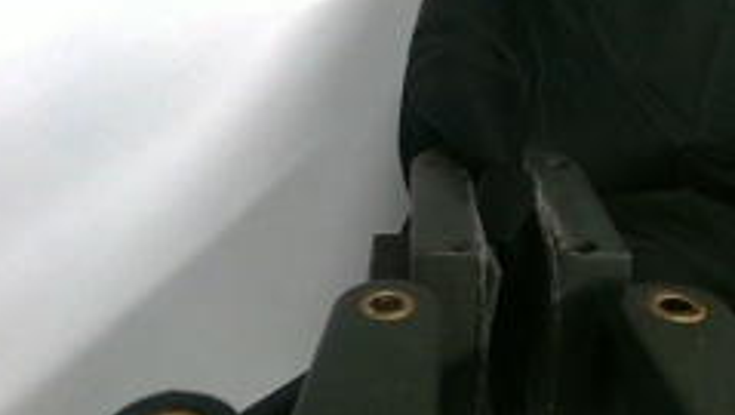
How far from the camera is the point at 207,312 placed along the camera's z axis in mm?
138

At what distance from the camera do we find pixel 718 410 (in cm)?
5.5

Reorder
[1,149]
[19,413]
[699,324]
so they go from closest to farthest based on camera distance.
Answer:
1. [699,324]
2. [19,413]
3. [1,149]

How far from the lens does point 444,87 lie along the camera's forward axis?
0.127m

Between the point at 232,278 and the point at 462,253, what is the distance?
0.074m

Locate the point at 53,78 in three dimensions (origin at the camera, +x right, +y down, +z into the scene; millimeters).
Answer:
(-70, -29, 154)

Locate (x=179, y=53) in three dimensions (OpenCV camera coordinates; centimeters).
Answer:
(-4.6, -3.8, 16.8)

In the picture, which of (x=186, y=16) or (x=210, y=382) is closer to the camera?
(x=210, y=382)

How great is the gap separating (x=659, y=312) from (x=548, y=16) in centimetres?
12.7

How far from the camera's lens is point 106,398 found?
0.415 ft

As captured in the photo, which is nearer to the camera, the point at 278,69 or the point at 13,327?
the point at 13,327

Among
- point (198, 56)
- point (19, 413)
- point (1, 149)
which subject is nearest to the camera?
point (19, 413)

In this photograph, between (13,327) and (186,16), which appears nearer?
(13,327)

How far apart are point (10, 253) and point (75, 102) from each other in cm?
3.7

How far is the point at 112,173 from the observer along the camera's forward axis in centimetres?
14.7

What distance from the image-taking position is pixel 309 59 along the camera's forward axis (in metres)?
0.179

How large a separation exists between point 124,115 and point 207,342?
0.056 meters

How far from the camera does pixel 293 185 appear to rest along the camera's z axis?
0.158 m

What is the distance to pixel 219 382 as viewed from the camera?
5.23 inches

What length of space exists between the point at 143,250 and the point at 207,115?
1.48 inches

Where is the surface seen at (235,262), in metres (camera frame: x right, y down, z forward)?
(-0.027, 0.011, 0.145)

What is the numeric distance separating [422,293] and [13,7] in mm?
134

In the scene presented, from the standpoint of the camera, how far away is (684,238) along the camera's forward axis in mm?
186
